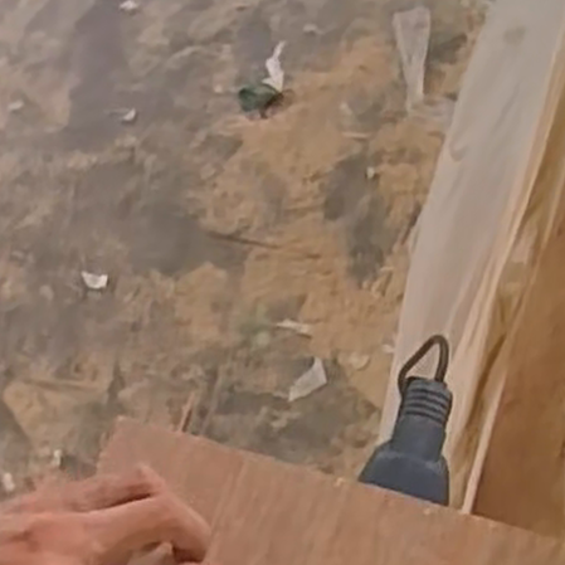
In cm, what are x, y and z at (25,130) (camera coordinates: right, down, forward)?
(-38.6, -22.9, 155.8)

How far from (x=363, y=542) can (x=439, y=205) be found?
3.120ft

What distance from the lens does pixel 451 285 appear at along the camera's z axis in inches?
51.24

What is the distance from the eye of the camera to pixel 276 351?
138.0 cm

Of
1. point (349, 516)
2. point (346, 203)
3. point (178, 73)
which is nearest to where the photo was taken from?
point (349, 516)

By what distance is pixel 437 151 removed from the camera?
1435 millimetres

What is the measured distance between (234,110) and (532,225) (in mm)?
538

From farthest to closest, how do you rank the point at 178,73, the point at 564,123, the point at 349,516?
the point at 178,73, the point at 564,123, the point at 349,516

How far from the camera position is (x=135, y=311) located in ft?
4.703

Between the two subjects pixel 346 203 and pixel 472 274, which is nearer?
pixel 472 274

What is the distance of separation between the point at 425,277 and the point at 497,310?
0.188 metres

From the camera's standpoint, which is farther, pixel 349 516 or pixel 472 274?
pixel 472 274

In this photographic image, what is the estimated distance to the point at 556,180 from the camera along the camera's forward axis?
1.202 meters

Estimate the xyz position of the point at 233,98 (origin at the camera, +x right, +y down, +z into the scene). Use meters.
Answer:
(-0.073, -0.277, 1.542)

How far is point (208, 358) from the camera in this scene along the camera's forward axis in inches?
54.57

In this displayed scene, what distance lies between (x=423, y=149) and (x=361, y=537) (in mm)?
1032

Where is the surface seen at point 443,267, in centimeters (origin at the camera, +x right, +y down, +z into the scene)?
(21.4, -2.0, 133.0)

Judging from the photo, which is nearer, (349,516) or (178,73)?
(349,516)

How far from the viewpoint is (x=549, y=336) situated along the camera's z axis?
1.233m

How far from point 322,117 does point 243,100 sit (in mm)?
125

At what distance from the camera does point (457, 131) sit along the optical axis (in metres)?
1.429

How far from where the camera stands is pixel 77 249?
1.480 metres

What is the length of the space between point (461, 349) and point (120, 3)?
0.843 meters
